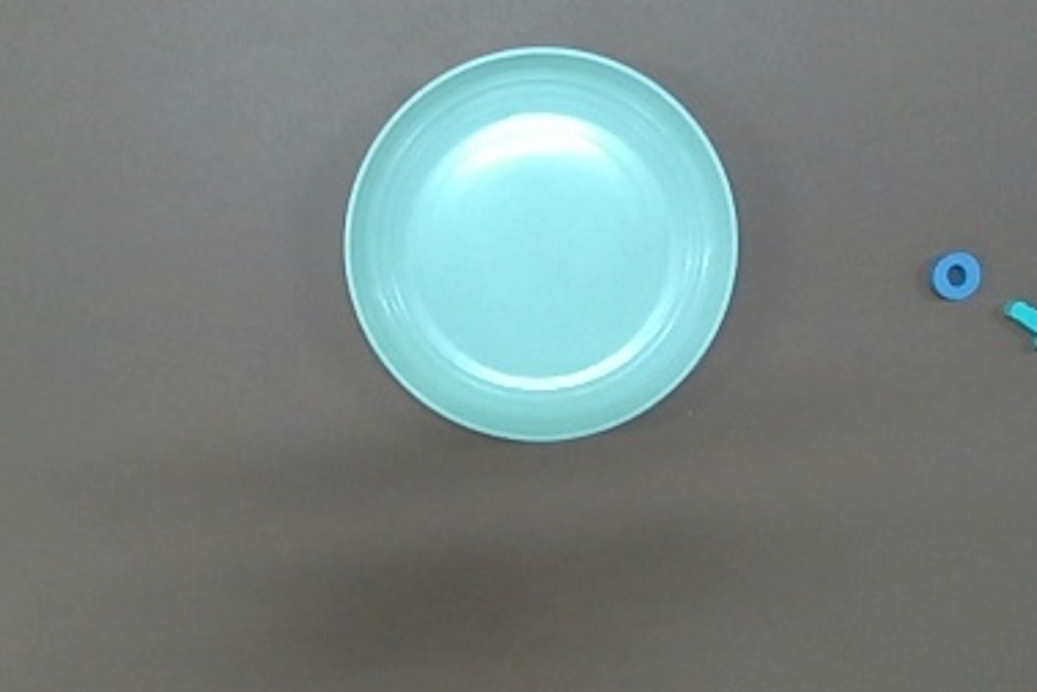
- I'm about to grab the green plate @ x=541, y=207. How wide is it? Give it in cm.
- 19.5 centimetres
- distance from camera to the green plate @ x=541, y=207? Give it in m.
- 0.553 metres
